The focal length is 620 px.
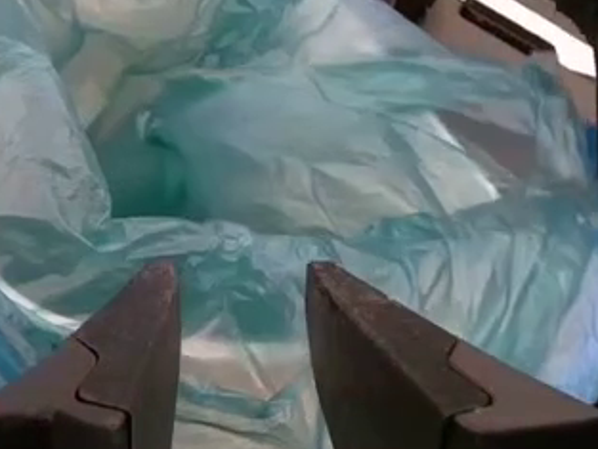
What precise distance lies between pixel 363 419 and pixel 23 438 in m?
0.057

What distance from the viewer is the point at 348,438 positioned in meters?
0.090

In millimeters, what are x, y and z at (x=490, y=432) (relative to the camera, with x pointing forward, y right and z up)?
(59, 16, -18)

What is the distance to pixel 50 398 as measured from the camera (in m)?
0.059

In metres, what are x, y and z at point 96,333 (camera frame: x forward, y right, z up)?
(0.074, -0.025, -0.013)

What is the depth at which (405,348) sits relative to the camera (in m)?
0.077

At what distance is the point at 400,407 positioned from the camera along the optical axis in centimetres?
7.4

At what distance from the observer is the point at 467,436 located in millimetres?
61

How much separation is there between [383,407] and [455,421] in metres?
0.016

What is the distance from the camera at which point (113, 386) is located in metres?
0.062

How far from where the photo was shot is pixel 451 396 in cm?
6.7

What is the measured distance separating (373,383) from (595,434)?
0.036 metres

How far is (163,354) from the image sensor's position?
8.0 centimetres

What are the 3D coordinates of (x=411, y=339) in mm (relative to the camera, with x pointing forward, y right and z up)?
(79, 13, -14)

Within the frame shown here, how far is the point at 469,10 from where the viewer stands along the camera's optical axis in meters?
0.950
